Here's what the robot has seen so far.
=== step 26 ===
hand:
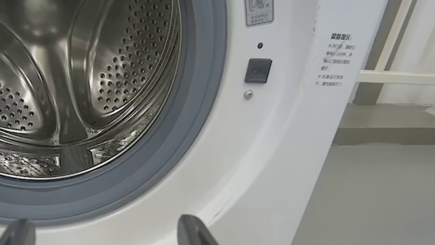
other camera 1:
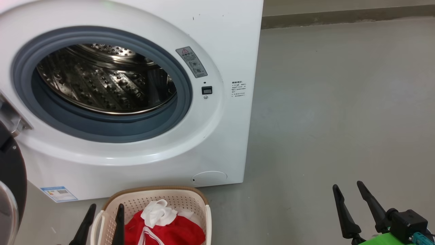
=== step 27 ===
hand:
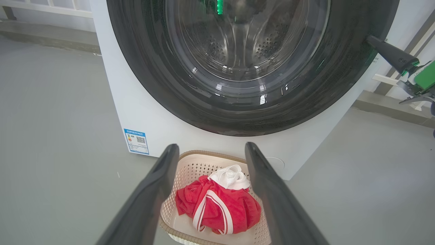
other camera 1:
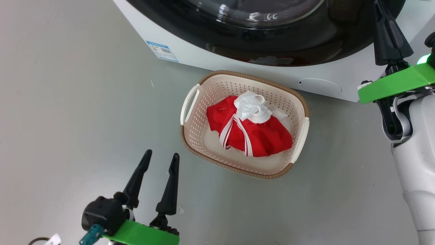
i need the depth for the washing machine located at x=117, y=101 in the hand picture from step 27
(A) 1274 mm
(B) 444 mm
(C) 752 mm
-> (B)
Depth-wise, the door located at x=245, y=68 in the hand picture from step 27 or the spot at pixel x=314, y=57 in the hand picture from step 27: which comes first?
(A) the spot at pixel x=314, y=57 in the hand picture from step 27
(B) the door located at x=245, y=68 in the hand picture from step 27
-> (A)
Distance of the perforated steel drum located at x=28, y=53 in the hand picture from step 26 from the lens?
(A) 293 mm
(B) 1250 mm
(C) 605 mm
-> (C)
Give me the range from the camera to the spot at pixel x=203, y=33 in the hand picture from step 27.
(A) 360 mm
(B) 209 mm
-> (A)
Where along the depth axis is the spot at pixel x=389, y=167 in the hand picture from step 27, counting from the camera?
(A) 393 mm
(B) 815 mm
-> (B)
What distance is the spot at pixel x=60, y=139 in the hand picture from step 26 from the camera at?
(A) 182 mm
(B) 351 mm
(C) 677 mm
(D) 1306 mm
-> (C)
